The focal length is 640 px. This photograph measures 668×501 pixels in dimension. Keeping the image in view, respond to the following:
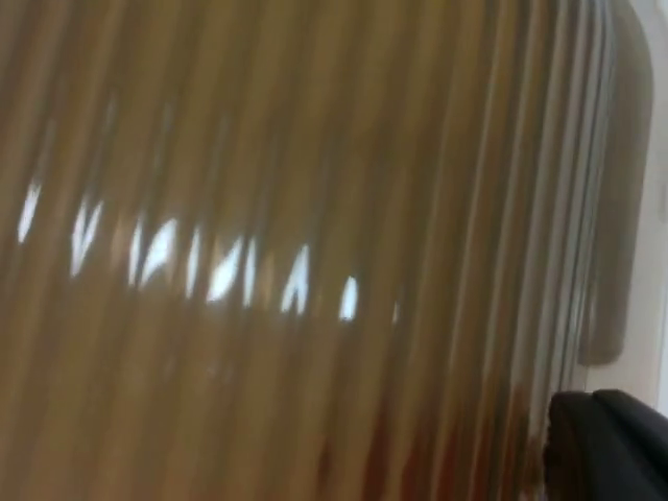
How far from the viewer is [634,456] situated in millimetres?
92

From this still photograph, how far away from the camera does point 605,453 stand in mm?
93

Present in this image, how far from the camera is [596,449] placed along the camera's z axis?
95mm

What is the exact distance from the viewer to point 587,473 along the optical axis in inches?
3.62

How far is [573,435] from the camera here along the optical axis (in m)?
0.102

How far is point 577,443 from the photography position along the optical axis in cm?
10.0

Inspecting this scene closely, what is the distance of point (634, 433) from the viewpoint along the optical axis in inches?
3.90

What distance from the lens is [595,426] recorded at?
0.333 feet

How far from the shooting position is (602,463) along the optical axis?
9.1cm
